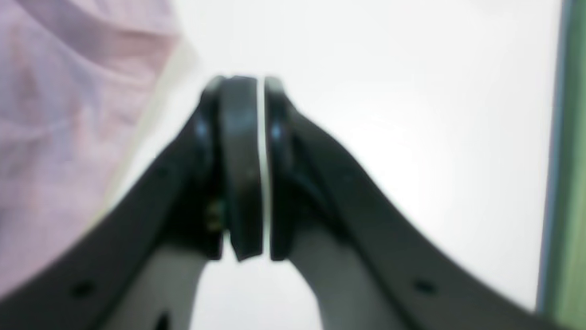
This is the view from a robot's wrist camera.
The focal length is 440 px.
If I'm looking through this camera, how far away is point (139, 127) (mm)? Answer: 183 mm.
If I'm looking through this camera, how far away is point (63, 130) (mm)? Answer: 172 mm.
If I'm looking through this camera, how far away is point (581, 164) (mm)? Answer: 266 mm.
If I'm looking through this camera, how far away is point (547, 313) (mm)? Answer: 265 mm.
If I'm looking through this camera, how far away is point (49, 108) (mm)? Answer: 170 mm.
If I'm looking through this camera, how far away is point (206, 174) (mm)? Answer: 94 mm.
